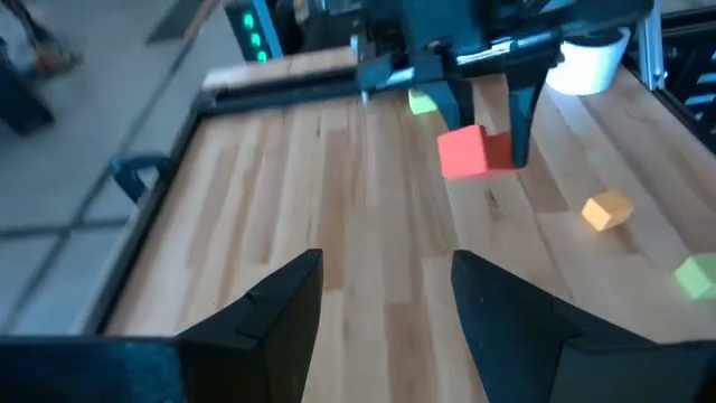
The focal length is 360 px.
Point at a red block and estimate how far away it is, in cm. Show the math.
Position in the image: (476, 152)
Edge pixels: (472, 125), (478, 176)
Size in the image = √((478 - 472)² + (176 - 125)²) = 51 px
Physical size ≈ 3.2 cm
Depth = focal length · physical size / size in the image = 360 · 3.2 / 51 = 22.6 cm
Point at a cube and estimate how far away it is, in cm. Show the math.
Position in the image: (608, 208)
Edge pixels: (599, 195), (614, 225)
Size in the image = √((614 - 599)² + (225 - 195)²) = 34 px
Physical size ≈ 3.5 cm
Depth = focal length · physical size / size in the image = 360 · 3.5 / 34 = 37.1 cm
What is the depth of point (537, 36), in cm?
21.9
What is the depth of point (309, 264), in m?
0.091
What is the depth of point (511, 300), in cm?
7.4
